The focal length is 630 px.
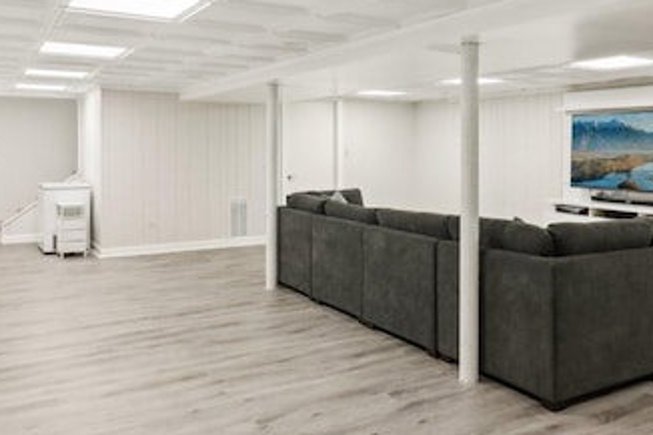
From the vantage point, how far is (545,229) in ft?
12.4

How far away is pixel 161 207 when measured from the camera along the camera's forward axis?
9358mm

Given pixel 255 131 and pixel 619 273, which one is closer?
pixel 619 273

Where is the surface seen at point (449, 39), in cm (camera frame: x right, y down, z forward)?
(81, -116, 398)

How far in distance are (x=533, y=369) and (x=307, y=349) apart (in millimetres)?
1738

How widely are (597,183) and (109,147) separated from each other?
6.48 meters

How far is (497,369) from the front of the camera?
394 centimetres

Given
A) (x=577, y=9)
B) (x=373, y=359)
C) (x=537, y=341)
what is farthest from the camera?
(x=373, y=359)

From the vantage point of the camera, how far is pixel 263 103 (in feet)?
31.7

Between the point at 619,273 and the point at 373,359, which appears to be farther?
the point at 373,359

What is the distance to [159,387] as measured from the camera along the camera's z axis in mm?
4093

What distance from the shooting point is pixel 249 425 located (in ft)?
11.5

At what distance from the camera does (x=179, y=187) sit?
947 centimetres

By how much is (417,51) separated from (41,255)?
669cm

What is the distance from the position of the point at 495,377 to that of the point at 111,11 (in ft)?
11.0

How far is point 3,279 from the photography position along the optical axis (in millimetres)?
7487

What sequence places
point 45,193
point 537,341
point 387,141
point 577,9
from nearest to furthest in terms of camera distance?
point 577,9 < point 537,341 < point 45,193 < point 387,141

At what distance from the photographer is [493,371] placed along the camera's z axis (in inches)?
157

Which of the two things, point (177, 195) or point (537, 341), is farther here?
point (177, 195)

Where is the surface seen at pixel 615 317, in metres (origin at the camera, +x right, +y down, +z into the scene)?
(1.74, 0.59, 3.73)

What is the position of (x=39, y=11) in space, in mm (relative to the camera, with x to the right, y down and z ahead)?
(-1812, -1318, 4066)

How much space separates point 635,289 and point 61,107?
10190 mm

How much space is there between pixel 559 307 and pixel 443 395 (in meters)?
0.88
